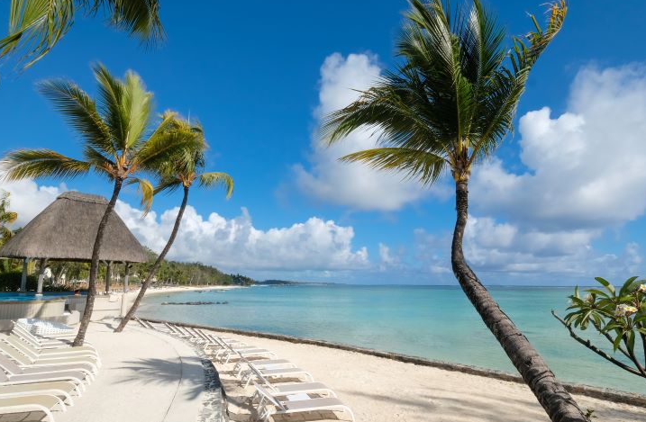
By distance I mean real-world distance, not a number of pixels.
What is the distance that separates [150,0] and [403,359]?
29.2 feet

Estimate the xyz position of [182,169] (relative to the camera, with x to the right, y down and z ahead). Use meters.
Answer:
(-3.99, -1.16, 11.97)

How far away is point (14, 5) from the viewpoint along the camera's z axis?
274 cm

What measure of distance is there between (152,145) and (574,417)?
28.8 feet

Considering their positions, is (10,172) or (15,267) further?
(15,267)

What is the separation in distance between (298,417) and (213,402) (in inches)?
46.1

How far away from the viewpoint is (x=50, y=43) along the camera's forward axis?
302 centimetres

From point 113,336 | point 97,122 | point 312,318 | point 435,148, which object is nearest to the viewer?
point 435,148

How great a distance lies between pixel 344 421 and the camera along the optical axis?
526cm

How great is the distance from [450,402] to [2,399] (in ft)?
19.6

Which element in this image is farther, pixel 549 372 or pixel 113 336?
pixel 113 336

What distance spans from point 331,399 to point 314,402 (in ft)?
0.74

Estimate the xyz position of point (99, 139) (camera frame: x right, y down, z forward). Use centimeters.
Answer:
(-453, -145, 871)

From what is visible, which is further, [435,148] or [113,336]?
[113,336]

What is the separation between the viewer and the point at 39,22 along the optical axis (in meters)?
2.90

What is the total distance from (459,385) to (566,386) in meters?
2.02

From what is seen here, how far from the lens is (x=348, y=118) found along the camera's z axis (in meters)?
5.05

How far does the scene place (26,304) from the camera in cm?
1239

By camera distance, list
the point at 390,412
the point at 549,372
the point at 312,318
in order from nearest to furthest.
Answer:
1. the point at 549,372
2. the point at 390,412
3. the point at 312,318

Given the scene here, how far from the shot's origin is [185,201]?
486 inches

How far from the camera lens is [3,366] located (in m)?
5.51

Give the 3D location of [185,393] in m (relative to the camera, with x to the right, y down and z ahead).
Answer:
(-1.91, 2.59, 5.57)

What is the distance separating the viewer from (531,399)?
638 centimetres
